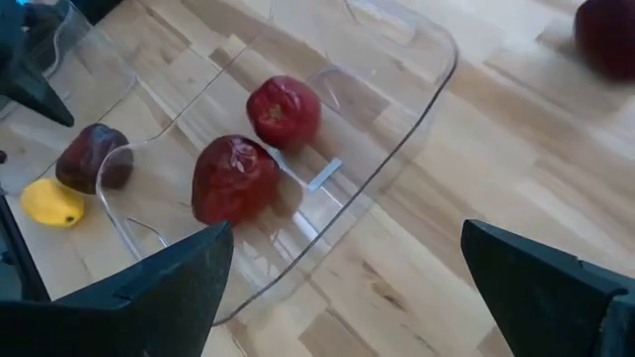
Prompt: Nudging the lemon so it sits nearer the image's vertical centre line means moving it which way, right or left?
Options: right | left
Response: right

Prompt: Suppose the bright red round fruit at (283, 103) gets towed away from the lemon. Which side of the bright red round fruit at (283, 103) is at the front, left or right?
Options: right | left
Response: right

Prompt: To slide the dark red fruit at (100, 139) toward the bright red round fruit at (283, 103), which way should I push it, right or left, from the camera's view?
Options: right | left
Response: right

